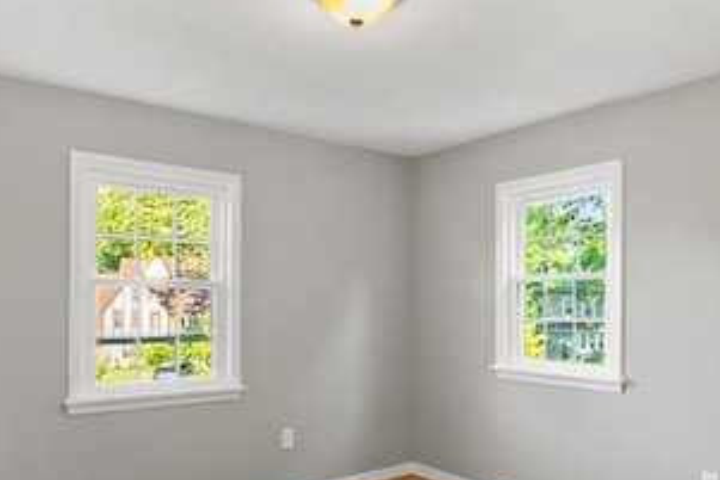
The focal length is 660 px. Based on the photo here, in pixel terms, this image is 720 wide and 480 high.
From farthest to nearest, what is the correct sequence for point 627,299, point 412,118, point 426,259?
point 426,259
point 412,118
point 627,299

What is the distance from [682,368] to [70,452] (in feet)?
10.7

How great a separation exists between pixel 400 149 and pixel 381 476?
2.42 meters

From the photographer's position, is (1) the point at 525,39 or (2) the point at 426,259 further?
(2) the point at 426,259

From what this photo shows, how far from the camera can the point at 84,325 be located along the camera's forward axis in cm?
371

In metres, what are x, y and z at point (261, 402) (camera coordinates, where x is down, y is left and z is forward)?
(1.06, 0.61, 4.27)

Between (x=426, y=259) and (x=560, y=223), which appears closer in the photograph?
(x=560, y=223)

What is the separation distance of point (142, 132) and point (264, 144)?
0.76 m

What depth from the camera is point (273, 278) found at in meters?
4.41

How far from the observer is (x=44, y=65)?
344 centimetres

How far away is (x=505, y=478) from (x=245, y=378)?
1819 millimetres

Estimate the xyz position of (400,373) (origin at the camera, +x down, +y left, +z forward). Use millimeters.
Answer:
(1037, -331, 4957)

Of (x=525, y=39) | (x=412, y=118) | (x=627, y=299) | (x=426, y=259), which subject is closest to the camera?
(x=525, y=39)

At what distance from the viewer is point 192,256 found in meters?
4.18

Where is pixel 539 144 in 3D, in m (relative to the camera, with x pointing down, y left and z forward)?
(-0.60, -1.15, 4.09)

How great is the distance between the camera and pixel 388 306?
4937mm

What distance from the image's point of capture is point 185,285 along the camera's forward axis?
4.09 metres

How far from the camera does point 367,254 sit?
4.84 meters

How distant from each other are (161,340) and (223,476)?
3.02 feet

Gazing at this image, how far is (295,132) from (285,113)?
0.42 meters

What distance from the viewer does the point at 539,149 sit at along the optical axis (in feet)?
13.4

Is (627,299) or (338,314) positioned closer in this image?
(627,299)

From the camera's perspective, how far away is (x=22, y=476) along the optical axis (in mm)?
3485
